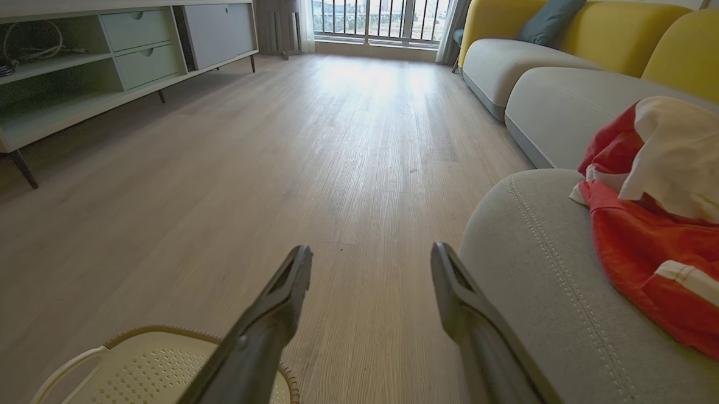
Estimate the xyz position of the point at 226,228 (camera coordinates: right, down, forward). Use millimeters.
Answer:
(-376, 76, 863)

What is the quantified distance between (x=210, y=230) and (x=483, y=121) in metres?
1.52

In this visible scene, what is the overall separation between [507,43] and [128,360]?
2.41m

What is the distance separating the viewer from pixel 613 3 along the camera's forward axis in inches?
62.43

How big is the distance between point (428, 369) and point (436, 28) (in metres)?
3.73

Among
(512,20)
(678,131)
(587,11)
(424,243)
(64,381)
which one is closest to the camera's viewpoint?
(678,131)

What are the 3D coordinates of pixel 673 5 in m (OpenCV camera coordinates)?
(1.431, -0.900, 1.253)

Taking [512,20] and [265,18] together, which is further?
[265,18]

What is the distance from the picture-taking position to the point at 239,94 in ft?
6.42

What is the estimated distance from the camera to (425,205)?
98.5 cm

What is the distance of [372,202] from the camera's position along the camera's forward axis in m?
0.99

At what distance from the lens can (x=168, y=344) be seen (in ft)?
1.36

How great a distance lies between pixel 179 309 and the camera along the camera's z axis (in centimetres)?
64.1

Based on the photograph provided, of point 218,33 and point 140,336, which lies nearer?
point 140,336

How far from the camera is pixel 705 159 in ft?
0.75

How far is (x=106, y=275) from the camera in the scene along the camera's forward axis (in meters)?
0.71

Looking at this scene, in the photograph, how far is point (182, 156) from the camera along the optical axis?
1.23m

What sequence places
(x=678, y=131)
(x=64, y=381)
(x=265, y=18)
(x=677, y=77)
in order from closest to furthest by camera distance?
(x=678, y=131) < (x=64, y=381) < (x=677, y=77) < (x=265, y=18)

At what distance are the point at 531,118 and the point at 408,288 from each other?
952 mm

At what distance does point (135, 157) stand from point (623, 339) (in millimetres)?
1496

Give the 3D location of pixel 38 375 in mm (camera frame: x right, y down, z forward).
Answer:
(-574, 309, 516)

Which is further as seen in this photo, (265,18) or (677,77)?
(265,18)

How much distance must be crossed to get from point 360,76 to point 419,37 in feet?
4.72
